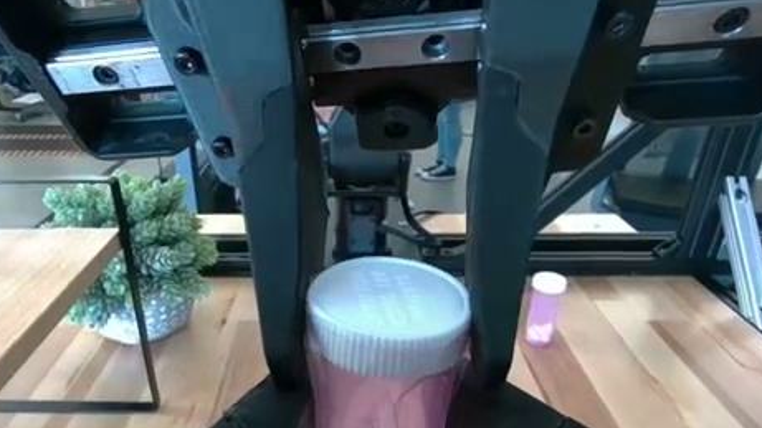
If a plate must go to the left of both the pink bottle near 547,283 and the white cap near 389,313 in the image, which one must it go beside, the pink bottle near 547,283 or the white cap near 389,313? The white cap
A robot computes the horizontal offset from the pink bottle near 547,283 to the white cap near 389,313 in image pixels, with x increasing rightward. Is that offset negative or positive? Negative
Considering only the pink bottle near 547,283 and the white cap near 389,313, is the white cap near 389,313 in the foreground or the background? The foreground
